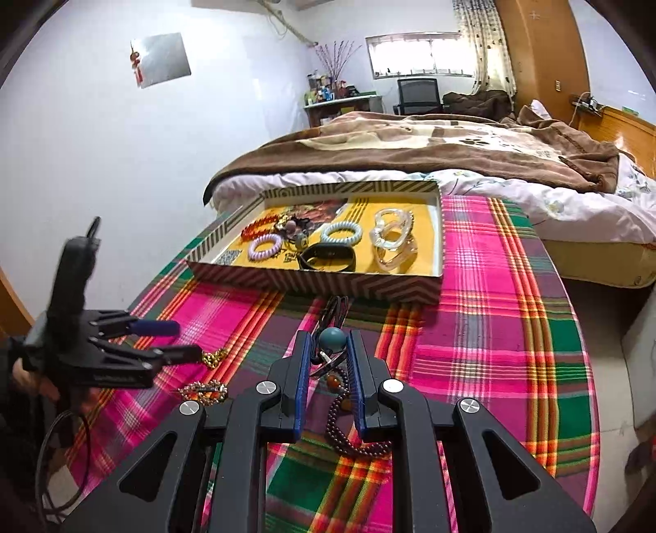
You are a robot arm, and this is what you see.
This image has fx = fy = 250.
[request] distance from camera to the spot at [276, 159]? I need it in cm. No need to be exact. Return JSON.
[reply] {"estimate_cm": 87}
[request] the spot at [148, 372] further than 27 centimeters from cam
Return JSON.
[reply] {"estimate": false}
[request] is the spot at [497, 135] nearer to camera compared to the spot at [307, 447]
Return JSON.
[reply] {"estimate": false}
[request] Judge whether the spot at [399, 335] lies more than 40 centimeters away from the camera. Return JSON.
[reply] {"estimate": false}
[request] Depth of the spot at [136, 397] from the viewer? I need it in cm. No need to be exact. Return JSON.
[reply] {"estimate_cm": 19}
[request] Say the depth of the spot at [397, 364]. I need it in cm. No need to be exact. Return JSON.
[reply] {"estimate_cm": 18}
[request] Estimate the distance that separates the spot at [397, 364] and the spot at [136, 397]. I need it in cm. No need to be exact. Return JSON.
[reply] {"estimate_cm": 27}
